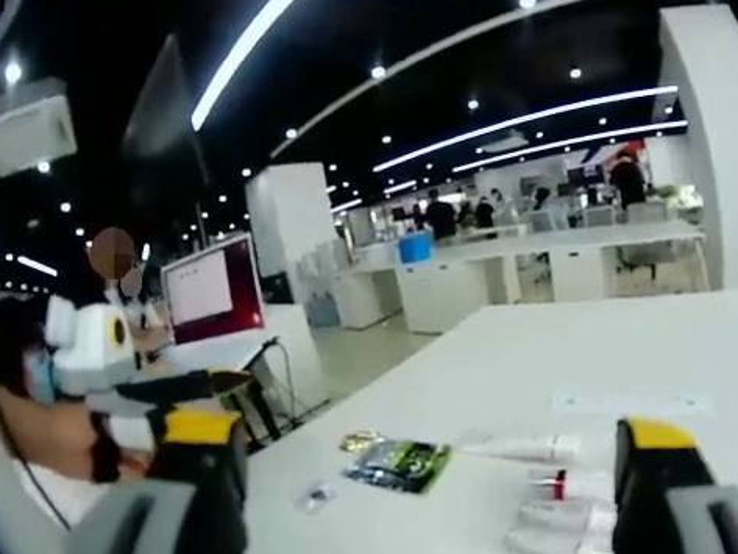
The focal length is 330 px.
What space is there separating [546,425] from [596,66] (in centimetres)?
448.6

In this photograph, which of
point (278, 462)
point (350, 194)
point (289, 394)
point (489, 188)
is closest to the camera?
point (278, 462)

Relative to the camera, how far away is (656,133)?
377.4 cm

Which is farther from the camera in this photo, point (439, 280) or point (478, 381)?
point (439, 280)

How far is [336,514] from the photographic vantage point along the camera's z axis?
1.247 ft

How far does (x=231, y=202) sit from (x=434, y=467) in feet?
20.713

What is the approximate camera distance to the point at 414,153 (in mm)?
5540

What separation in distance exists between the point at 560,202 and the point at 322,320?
3.861 meters

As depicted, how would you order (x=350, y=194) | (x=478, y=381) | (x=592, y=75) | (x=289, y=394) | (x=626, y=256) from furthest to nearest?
1. (x=350, y=194)
2. (x=592, y=75)
3. (x=626, y=256)
4. (x=289, y=394)
5. (x=478, y=381)

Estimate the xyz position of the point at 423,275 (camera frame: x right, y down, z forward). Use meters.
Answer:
(0.545, -0.016, 3.229)

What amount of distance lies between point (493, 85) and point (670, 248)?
10.119 feet

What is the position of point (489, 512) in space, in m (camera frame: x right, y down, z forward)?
(0.135, 0.296, 0.308)

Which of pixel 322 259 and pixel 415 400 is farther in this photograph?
pixel 322 259

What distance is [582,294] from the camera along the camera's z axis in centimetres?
204.6

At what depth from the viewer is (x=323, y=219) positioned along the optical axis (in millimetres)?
5362

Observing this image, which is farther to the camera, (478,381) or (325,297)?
(325,297)

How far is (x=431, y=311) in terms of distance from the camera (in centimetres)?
328.0

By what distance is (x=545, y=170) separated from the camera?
4912mm

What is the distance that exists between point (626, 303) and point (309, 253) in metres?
4.645

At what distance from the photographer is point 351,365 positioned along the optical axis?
3064mm

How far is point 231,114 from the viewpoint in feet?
11.396

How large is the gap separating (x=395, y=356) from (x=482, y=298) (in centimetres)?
101.5

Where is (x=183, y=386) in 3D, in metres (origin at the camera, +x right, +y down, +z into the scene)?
(-0.186, 0.103, 0.270)
